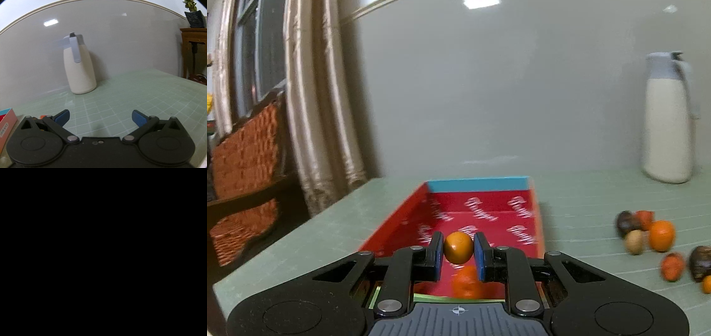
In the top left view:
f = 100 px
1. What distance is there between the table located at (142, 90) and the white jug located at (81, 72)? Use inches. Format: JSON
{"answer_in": 10.0}
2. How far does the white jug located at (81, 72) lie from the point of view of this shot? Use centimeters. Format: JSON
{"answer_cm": 38.4}
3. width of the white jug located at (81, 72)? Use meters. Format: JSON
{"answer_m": 0.121}
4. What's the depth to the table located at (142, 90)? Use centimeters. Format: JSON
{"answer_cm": 34.2}
